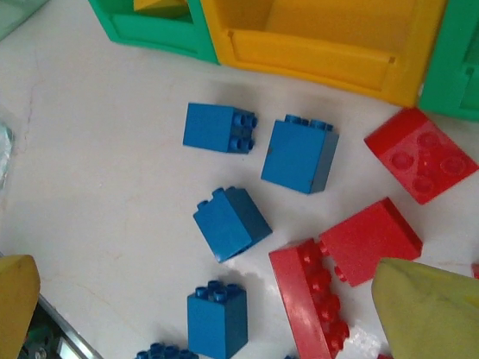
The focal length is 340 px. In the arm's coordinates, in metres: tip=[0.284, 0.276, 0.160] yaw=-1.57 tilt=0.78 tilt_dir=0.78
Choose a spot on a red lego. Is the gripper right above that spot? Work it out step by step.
Red lego: pixel (412, 148)
Spot straight below the gripper: (336, 216)
Gap right in the picture ≈ 0.044 m
Gap up in the picture ≈ 0.041 m
Picture right, in the arm's axes = (cos(yaw), sin(yaw)) = (cos(-1.57), sin(-1.57)) = (0.001, -1.000)
Picture up, in the arm's axes = (-sin(yaw), cos(yaw)) = (1.000, 0.001)
Move = gap right · picture right + gap up · picture up = 0.044 · (0.001, -1.000) + 0.041 · (1.000, 0.001) = (0.041, -0.044) m
Goal = tip + move = (0.284, 0.276) + (0.041, -0.044) = (0.325, 0.232) m
Length of the move = √(0.041² + (-0.044)²) = 0.060 m
Lined up (within 0.02 m)? 0.060 ≥ 0.02, so no
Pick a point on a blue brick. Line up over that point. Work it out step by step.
Blue brick: pixel (301, 149)
Spot straight below the gripper: (336, 216)
Gap right in the picture ≈ -0.011 m
Gap up in the picture ≈ 0.041 m
Picture right, in the arm's axes = (cos(yaw), sin(yaw)) = (cos(-1.57), sin(-1.57)) = (0.001, -1.000)
Picture up, in the arm's axes = (-sin(yaw), cos(yaw)) = (1.000, 0.001)
Move = gap right · picture right + gap up · picture up = -0.011 · (0.001, -1.000) + 0.041 · (1.000, 0.001) = (0.041, 0.011) m
Goal = tip + move = (0.284, 0.276) + (0.041, 0.011) = (0.325, 0.287) m
Length of the move = √(0.041² + 0.011²) = 0.042 m
Lined up to begin with (within 0.02 m)? 0.042 ≥ 0.02, so no
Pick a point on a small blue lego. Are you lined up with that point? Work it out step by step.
Small blue lego: pixel (217, 306)
Spot straight below the gripper: (336, 216)
Gap right in the picture ≈ -0.070 m
Gap up in the picture ≈ -0.063 m
Picture right, in the arm's axes = (cos(yaw), sin(yaw)) = (cos(-1.57), sin(-1.57)) = (0.001, -1.000)
Picture up, in the arm's axes = (-sin(yaw), cos(yaw)) = (1.000, 0.001)
Move = gap right · picture right + gap up · picture up = -0.070 · (0.001, -1.000) + (-0.063) · (1.000, 0.001) = (-0.063, 0.070) m
Goal = tip + move = (0.284, 0.276) + (-0.063, 0.070) = (0.221, 0.346) m
Length of the move = √((-0.063)² + 0.070²) = 0.094 m
Lined up (within 0.02 m)? 0.094 ≥ 0.02, so no
